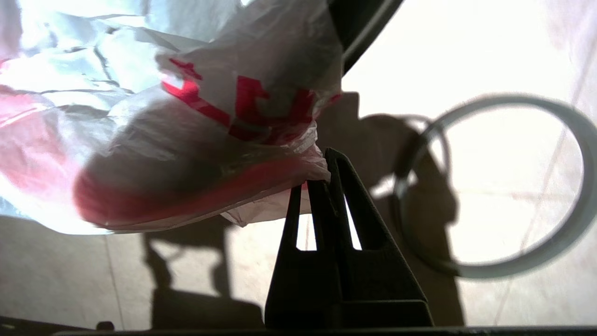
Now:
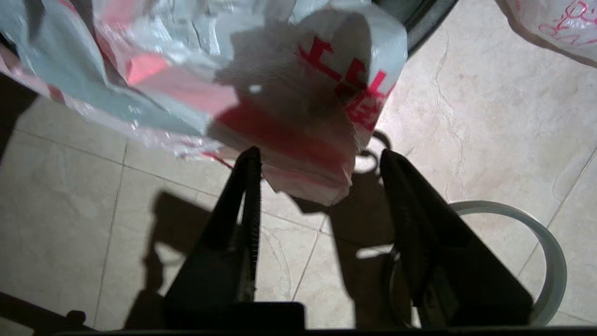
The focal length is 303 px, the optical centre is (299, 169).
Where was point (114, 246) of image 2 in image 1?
[113, 251]
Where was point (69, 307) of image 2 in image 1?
[96, 320]
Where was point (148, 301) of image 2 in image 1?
[165, 298]
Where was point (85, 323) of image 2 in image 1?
[116, 330]
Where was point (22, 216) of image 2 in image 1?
[19, 245]
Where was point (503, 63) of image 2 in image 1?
out of view
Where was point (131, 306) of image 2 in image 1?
[151, 305]
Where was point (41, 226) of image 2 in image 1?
[40, 249]
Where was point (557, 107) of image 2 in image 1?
out of view
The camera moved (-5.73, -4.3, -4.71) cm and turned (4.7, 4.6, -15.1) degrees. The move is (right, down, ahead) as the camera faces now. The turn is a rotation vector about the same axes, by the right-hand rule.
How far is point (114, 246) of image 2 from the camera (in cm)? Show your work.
In image 1: (113, 251)
Lens distortion: small
Corrected for the turn = (113, 251) rotated by (-4.7, -4.6, 15.1) degrees = (54, 224)
Disparity in x = 54 - 114 = -60 px
Pixels from centre = 54 - 299 = -245 px
Depth = (focal length × move right - pixels from centre × move ahead) / disparity = (303 × (-5.73) - (-245) × (-4.71)) / (-60) = (-1736.19 - 1153.95) / (-60) = -2890.14 / (-60) = 48.2 cm
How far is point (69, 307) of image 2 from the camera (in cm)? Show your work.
In image 1: (96, 320)
Lens distortion: small
Corrected for the turn = (96, 320) rotated by (-4.7, -4.6, 15.1) degrees = (9, 294)
Disparity in x = 9 - 69 = -60 px
Pixels from centre = 9 - 299 = -290 px
Depth = (focal length × move right - pixels from centre × move ahead) / disparity = (303 × (-5.73) - (-290) × (-4.71)) / (-60) = (-1736.19 - 1365.9) / (-60) = -3102.09 / (-60) = 51.7 cm
